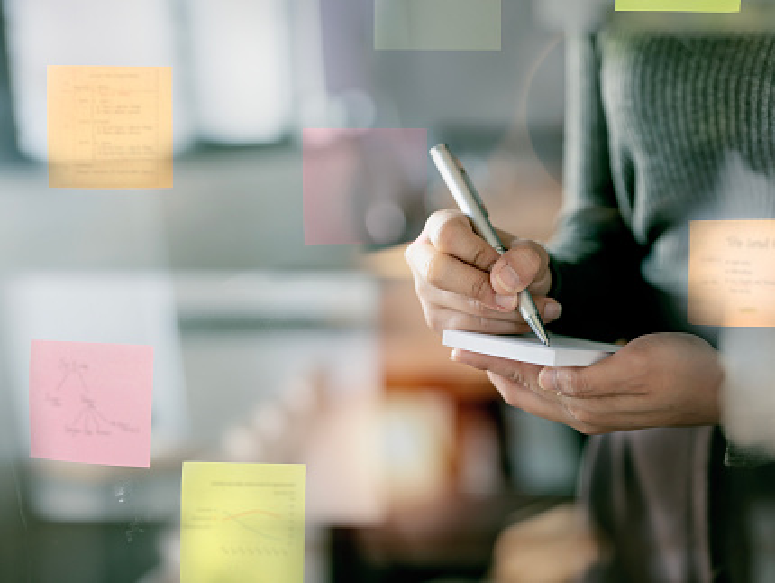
the yellow sticky note at (752,273) depth from viewpoint	22.1 in
point-to-point distance the white notepad at (532,347)–the pink sticky note at (91,403)	11.3 in
viewer distance to the pen at (482,224)	21.5 in
